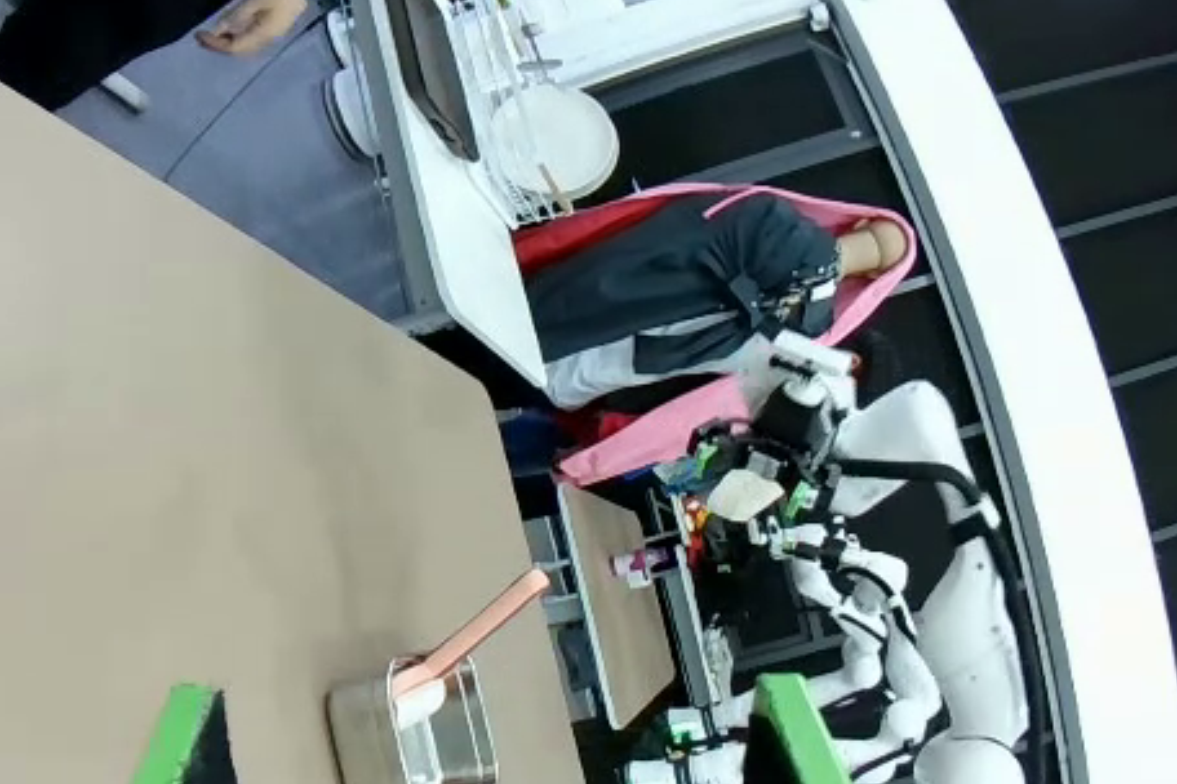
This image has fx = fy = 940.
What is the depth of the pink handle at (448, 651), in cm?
65.8
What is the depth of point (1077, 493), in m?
4.04
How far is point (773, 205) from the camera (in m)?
2.01
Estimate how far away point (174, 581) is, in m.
0.51
